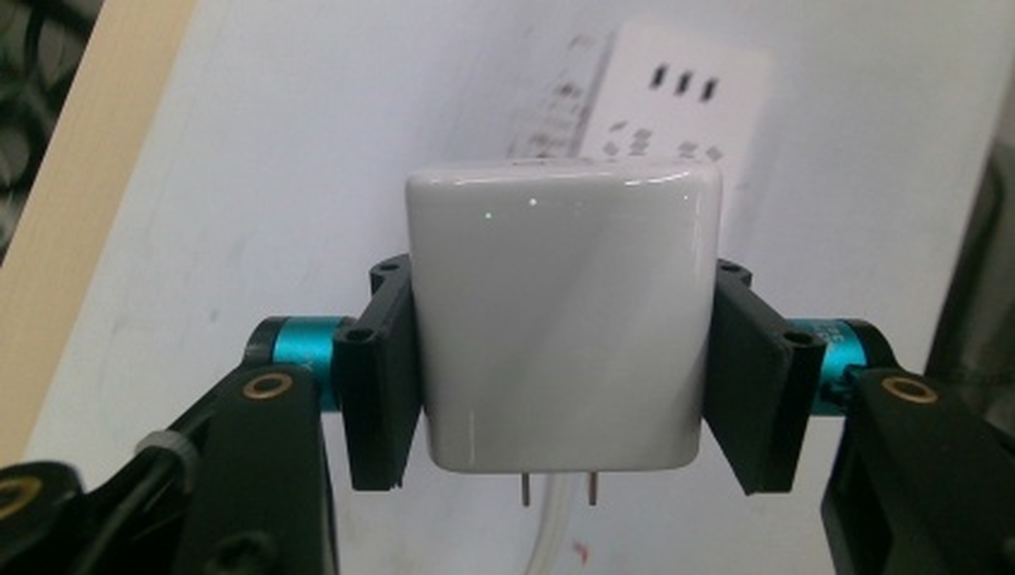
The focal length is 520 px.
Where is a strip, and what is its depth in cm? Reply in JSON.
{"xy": [669, 101], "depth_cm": 28.5}
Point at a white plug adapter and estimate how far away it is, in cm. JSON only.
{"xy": [563, 317], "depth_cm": 9.0}
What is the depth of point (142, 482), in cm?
6.4
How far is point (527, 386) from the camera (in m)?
0.093
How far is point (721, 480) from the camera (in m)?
0.289
